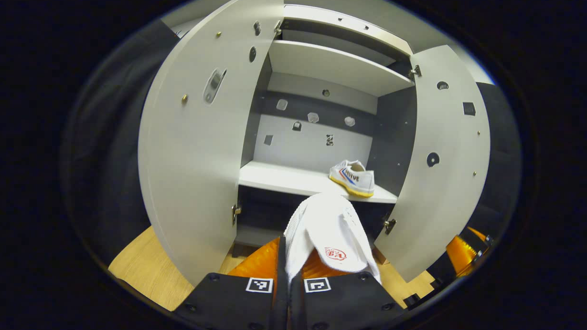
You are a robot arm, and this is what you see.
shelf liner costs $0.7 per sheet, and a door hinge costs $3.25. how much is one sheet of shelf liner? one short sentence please one sheet of shelf liner costs $0.7.
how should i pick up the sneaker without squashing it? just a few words grip gently by the heel
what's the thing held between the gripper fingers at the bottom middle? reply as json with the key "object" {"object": "white slipper-like item"}
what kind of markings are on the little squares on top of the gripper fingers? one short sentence they have black and white blocky patterns, like fiducial tags.
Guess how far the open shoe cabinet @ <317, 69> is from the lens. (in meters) 0.501 metres.
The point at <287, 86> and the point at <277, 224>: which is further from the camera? The point at <287, 86>.
